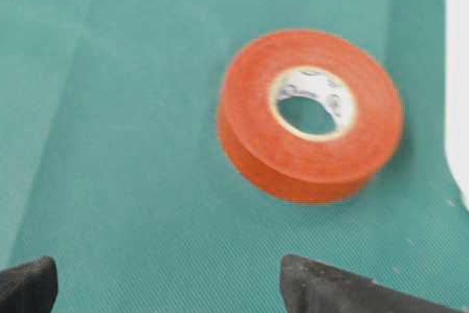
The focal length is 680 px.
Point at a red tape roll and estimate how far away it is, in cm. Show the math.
Location: (302, 166)
Edge pixels: (220, 92), (398, 143)
Apparent size = sqrt((398 - 220)**2 + (143 - 92)**2) = 185 px
Actual size ~ 7.4 cm
Depth = focal length * actual size / apparent size = 680 * 7.4 / 185 = 27.2 cm
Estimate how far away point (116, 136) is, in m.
0.284
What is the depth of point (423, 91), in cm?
30.7
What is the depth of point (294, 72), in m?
0.285
